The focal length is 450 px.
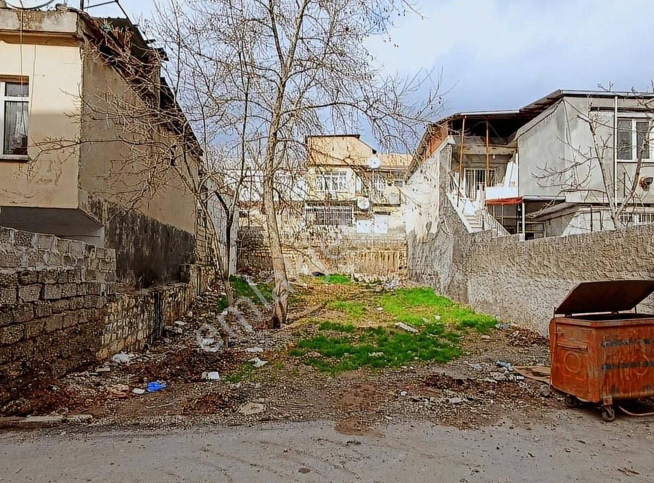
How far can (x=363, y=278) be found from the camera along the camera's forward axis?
21201 mm

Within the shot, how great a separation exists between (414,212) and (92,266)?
51.8 feet

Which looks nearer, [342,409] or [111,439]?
[111,439]

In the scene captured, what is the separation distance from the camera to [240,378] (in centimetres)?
611

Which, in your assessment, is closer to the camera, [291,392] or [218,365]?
[291,392]

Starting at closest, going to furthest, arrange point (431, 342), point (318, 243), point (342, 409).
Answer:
point (342, 409) < point (431, 342) < point (318, 243)

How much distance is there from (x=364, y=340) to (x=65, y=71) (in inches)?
274

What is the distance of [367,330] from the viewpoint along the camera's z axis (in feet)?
31.0

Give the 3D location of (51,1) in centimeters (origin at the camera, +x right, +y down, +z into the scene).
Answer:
(-467, -406, 783)

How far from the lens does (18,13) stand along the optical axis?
24.3 ft

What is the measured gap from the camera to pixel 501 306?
10.7 m

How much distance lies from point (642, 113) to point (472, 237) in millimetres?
8394

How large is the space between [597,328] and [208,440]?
386cm

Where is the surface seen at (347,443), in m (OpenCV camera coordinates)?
(0.18, 1.83, 3.93)

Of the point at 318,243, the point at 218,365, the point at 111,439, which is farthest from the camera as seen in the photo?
the point at 318,243

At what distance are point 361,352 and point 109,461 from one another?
183 inches

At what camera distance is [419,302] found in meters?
13.8

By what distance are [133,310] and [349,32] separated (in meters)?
6.73

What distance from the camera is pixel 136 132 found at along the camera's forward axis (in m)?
8.94

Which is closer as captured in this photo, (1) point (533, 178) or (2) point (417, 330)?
(2) point (417, 330)

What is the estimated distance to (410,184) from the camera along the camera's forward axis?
62.1ft

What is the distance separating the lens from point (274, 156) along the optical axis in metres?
9.49

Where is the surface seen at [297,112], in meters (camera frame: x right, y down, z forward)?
(-0.59, -2.62, 9.26)
